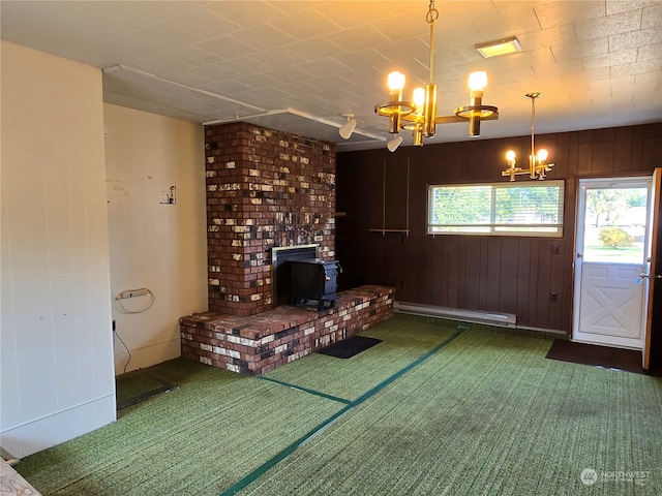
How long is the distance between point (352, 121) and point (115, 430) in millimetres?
3375

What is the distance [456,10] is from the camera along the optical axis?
6.96 feet

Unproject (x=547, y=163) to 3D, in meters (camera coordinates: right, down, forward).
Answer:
(2.74, -1.07, 5.35)

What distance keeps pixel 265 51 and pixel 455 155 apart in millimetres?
3970

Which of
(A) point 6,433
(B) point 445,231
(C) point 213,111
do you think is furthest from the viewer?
(B) point 445,231

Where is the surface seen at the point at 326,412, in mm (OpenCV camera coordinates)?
(-36, 1281, 3287)

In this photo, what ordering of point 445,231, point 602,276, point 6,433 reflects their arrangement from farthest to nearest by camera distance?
point 445,231, point 602,276, point 6,433

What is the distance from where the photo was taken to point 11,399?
2641mm

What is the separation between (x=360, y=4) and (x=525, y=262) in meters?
4.51

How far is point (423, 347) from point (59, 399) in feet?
11.9

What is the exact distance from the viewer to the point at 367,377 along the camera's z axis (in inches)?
158

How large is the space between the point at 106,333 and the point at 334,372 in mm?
2070

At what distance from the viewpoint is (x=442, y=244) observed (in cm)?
621

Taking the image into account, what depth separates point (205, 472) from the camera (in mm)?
2514

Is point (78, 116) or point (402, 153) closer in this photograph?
point (78, 116)

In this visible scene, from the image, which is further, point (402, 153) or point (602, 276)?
point (402, 153)

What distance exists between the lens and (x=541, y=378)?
4.04m

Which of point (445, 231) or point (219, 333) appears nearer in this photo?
point (219, 333)

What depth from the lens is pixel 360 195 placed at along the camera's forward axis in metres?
7.03

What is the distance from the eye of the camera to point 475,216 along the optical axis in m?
5.96

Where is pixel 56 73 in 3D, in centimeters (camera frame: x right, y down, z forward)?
(-180, -114, 278)

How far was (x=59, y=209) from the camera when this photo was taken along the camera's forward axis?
2.83 metres

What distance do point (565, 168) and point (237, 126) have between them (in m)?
4.00
